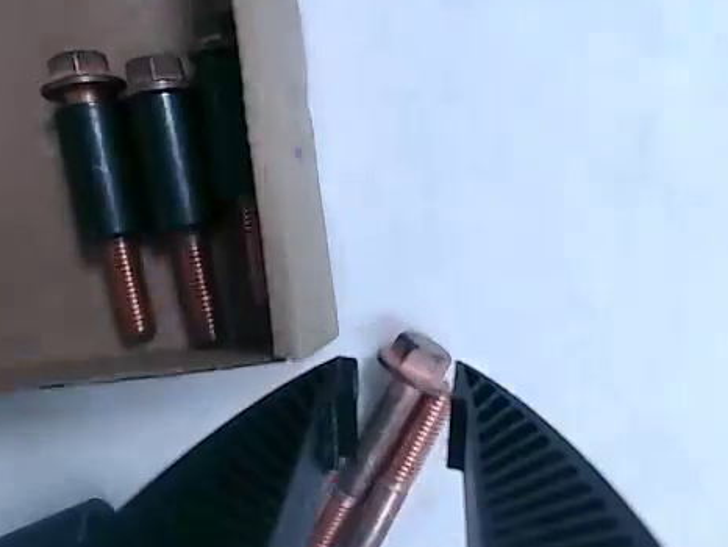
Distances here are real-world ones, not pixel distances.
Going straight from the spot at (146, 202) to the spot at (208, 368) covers 0.054 m.
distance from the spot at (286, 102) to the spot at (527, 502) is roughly 0.102 m
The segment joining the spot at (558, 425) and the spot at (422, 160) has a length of 0.082 m.
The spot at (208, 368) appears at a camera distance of 0.157 m.
